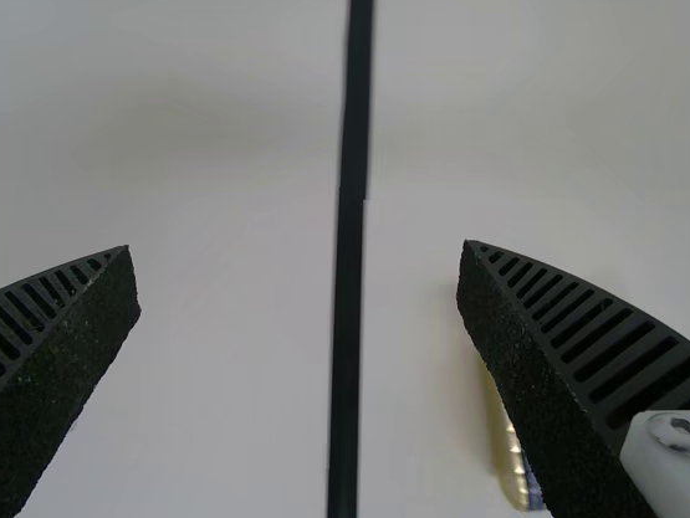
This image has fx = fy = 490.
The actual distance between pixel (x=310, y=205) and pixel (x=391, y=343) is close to 0.102 metres.
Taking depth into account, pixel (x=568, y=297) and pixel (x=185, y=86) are 0.311 metres apart.
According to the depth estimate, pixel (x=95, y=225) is 0.317 metres from the camera.
